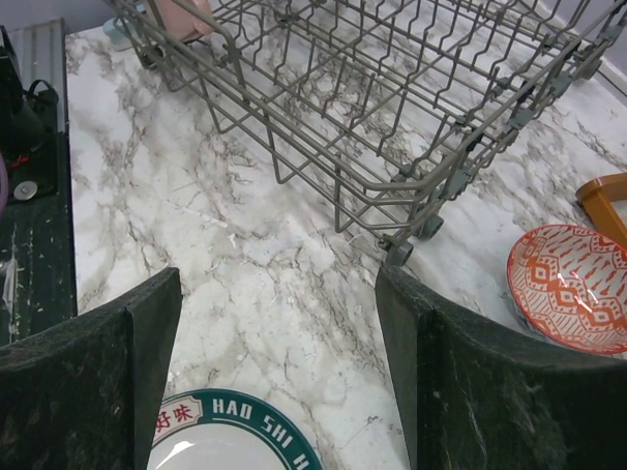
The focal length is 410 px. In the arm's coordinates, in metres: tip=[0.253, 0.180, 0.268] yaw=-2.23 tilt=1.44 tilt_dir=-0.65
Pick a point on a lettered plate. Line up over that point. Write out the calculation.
Lettered plate: at (211, 429)
Going straight down, the gripper lands at: (302, 395)
Offset right in the image ≈ -0.078 m
Offset up in the image ≈ -0.027 m
Image right, in the arm's axes = (cos(yaw), sin(yaw)) = (cos(-2.23), sin(-2.23)) = (-0.612, -0.790)
Image up, in the arm's axes = (-sin(yaw), cos(yaw)) = (0.790, -0.612)
Move = offset right × image right + offset up × image up = -0.078 × (-0.612, -0.790) + (-0.027) × (0.790, -0.612) = (0.026, 0.078) m
Target = tip + move = (0.253, 0.180) + (0.026, 0.078) = (0.279, 0.258) m
Distance to move = √(0.026² + 0.078²) = 0.082 m
Lined up to begin with (within 0.02 m)? 0.082 ≥ 0.02, so no
